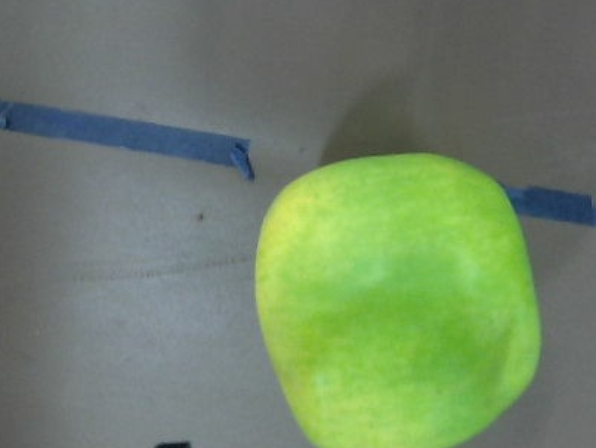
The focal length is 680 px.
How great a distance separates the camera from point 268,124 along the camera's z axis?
0.22m

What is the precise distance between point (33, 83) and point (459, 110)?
0.14 meters

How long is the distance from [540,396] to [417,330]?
0.10 metres

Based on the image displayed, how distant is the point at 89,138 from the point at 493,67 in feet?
0.43

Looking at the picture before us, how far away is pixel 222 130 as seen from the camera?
0.22 meters

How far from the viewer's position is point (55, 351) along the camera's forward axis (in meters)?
0.26

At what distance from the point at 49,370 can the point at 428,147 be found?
16.2cm

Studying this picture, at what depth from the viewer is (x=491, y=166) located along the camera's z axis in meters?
0.21

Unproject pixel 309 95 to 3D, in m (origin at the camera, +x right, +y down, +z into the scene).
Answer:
(0.004, -0.040, 0.212)

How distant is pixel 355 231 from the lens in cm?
16.3

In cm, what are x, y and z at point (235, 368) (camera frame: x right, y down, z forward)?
(-2.2, 5.2, 25.0)

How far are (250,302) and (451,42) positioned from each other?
0.11 meters

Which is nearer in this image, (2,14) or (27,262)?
(2,14)

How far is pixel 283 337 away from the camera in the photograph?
168mm

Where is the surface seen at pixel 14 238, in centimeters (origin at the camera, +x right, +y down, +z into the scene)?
(-9.8, 0.5, 24.7)

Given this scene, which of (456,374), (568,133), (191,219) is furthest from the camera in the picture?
(191,219)

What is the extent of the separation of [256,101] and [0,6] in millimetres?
85

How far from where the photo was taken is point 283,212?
176 millimetres

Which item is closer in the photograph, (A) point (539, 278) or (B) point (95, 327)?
(A) point (539, 278)

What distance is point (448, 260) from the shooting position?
0.16 m

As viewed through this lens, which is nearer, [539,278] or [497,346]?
[497,346]

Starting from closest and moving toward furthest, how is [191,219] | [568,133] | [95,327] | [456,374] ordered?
[456,374]
[568,133]
[191,219]
[95,327]

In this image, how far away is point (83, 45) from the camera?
21.9 centimetres
